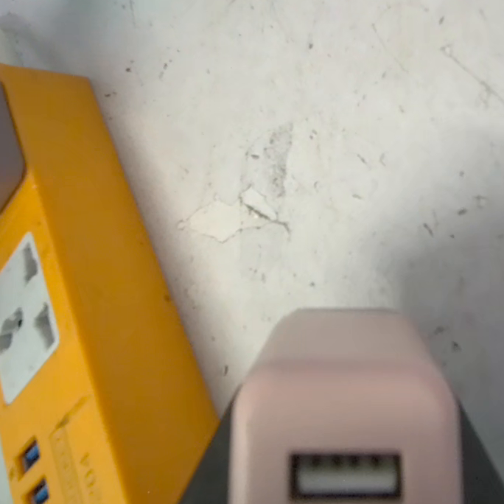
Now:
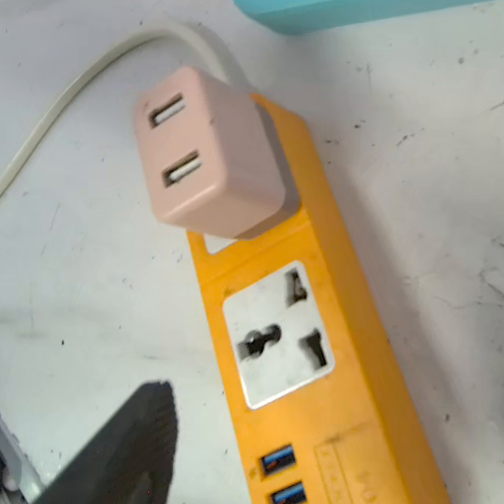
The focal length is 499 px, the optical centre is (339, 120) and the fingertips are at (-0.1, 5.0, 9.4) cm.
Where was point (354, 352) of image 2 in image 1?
[74, 320]
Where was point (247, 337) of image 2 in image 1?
[3, 328]
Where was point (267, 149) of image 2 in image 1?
out of view
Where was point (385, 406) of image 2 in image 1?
[104, 374]
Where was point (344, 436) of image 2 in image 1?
[70, 417]
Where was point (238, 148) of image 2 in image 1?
out of view
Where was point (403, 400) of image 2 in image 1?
[177, 360]
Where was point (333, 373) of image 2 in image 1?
[58, 349]
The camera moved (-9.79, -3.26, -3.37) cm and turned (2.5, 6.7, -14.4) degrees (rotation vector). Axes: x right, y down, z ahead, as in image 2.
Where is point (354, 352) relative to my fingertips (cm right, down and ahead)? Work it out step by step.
Same point in image 1: (74, 320)
Lens distortion: small
Corrected for the turn = (74, 320) rotated by (-2.5, -6.7, 14.4) degrees = (-61, 275)
Shift in x = -61 - 354 = -415 px
Pixels from centre = -61 - 339 = -400 px
Depth = (focal length * move right - pixels from centre * move ahead) / shift = (499 * (-9.79) - (-400) * (-3.37)) / (-415) = (-4885.21 - 1348) / (-415) = -6233.21 / (-415) = 15.0 cm
Right of the camera: about 0.5 cm
Down from the camera: about 6.6 cm
From the fingertips = (right, down, depth) - fingertips = (0.5, 6.6, 15.0) - (-0.1, 5.0, 9.4) = (0.6, 1.6, 5.6) cm
Between the fingers? no
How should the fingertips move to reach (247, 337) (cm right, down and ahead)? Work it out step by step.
Same point in image 1: (3, 328)
Lens distortion: small
Corrected for the turn = (3, 328) rotated by (-2.5, -6.7, 14.4) degrees = (-147, 267)
Shift in x = -147 - 247 = -394 px
Pixels from centre = -147 - 339 = -486 px
Depth = (focal length * move right - pixels from centre * move ahead) / shift = (499 * (-9.79) - (-486) * (-3.37)) / (-394) = (-4885.21 - 1637.82) / (-394) = -6523.03 / (-394) = 16.6 cm
Right of the camera: about -3.1 cm
Down from the camera: about 6.8 cm
From the fingertips = (right, down, depth) - fingertips = (-3.1, 6.8, 16.6) - (-0.1, 5.0, 9.4) = (-3.0, 1.8, 7.2) cm
Between the fingers? no
